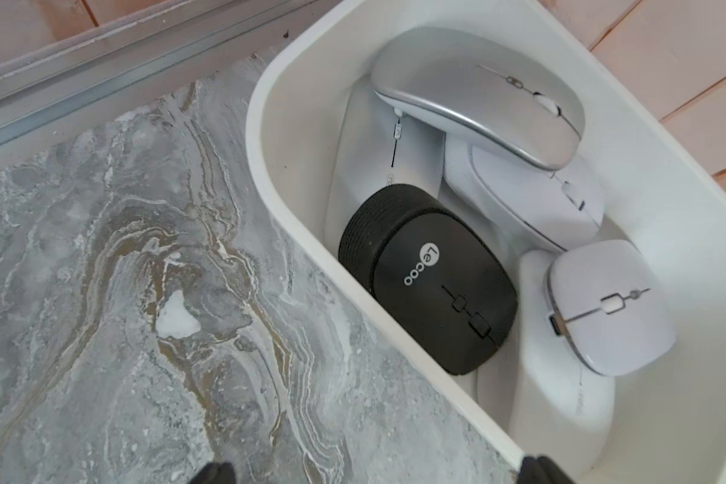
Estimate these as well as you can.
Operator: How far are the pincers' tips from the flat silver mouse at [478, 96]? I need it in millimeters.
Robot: Roughly 164 millimeters.
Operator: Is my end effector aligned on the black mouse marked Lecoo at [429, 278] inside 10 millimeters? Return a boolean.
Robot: false
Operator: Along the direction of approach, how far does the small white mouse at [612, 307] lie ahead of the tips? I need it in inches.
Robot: About 3.5 inches, forward only.
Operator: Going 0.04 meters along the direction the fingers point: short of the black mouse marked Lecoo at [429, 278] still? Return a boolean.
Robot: true
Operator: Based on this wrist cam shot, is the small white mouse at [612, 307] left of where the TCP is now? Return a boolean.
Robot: false
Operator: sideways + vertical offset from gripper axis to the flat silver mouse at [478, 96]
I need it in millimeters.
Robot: You'd move 50 millimeters right and 60 millimeters up.
